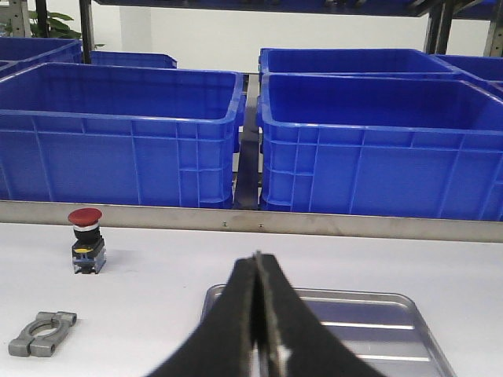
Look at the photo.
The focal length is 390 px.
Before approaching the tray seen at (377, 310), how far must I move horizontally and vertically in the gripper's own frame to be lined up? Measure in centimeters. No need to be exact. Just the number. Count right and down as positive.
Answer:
(14, 22)
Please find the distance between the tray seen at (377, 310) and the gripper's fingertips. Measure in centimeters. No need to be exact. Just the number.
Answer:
36
